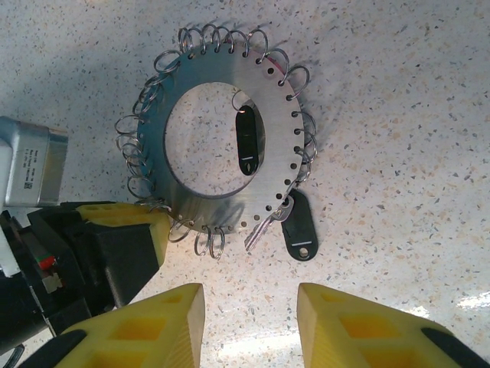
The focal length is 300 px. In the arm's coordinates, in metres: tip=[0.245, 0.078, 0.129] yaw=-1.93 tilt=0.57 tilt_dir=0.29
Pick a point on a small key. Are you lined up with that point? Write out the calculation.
Small key: pixel (279, 215)
Spot straight below the gripper: (312, 235)
Offset right in the picture ~ -0.021 m
Offset up in the picture ~ 0.013 m
Picture right, in the arm's axes = (cos(yaw), sin(yaw)) = (cos(-1.93), sin(-1.93)) = (-0.352, -0.936)
Picture up, in the arm's axes = (-sin(yaw), cos(yaw)) = (0.936, -0.352)
Move = offset right * picture right + offset up * picture up = -0.021 * (-0.352, -0.936) + 0.013 * (0.936, -0.352) = (0.020, 0.015) m
Goal = tip + move = (0.245, 0.078) + (0.020, 0.015) = (0.265, 0.093) m
Length of the move = sqrt(0.020**2 + 0.015**2) = 0.025 m
Lined up (within 0.02 m)? 0.025 >= 0.02, so no
